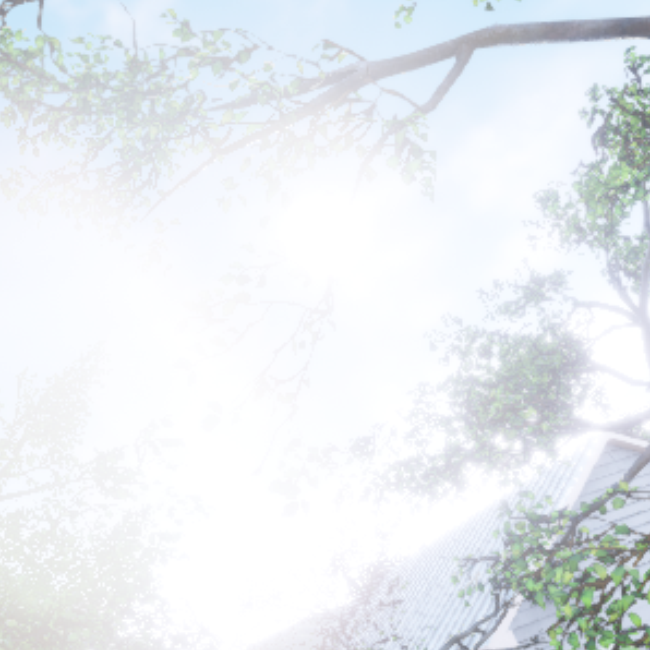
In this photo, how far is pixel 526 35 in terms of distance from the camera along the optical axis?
7.85m

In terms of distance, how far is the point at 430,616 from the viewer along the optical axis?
18.6 metres

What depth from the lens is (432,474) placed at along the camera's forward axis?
11.6 metres

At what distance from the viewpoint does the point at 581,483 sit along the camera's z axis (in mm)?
17181

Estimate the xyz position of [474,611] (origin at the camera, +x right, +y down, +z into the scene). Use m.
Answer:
(3.12, 6.44, 16.25)

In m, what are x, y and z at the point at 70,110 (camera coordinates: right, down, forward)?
(-3.21, -2.67, 8.36)

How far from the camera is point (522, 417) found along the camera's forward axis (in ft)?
35.3

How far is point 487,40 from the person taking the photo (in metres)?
7.87

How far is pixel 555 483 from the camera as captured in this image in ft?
60.5

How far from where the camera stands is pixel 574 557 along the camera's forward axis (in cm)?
552

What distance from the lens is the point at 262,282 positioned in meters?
6.05
